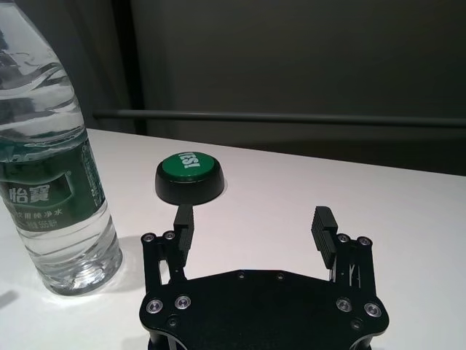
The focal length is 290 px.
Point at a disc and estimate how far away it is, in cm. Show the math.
Position in the image: (190, 177)
Edge pixels: (155, 178), (223, 178)
Size in the image = 223 − 155 = 68 px
Physical size ≈ 8.1 cm
Depth = focal length × physical size ÷ size in the image = 290 × 8.1 ÷ 68 = 34.5 cm
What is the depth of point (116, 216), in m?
0.316
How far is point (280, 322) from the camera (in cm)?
9.6
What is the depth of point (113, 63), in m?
0.820
